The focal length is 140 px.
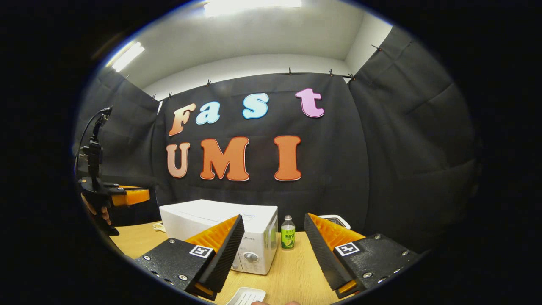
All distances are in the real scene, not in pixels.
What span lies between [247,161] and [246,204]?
0.983 ft

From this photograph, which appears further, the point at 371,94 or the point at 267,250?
the point at 371,94

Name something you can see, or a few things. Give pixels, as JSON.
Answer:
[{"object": "wooden table", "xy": [292, 275]}]

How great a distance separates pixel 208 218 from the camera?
344mm

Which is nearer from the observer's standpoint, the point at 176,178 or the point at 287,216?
the point at 287,216

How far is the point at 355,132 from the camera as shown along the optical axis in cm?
74.5

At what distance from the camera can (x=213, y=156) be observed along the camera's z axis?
834mm

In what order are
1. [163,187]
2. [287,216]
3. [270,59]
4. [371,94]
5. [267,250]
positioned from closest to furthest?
[267,250], [287,216], [371,94], [163,187], [270,59]

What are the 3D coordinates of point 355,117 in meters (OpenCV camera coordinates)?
(0.581, -0.300, 0.767)

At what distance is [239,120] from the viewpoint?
0.86m

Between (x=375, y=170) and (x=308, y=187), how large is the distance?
1.468ft

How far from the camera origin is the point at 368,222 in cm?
57.8

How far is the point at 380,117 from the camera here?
1.960ft

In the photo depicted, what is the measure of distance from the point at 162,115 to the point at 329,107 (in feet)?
5.09

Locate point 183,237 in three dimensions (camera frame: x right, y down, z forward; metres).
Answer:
(-0.308, 0.323, 0.308)

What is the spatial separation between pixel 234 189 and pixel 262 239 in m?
0.55

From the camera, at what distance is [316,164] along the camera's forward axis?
0.76 m

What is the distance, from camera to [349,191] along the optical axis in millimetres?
686
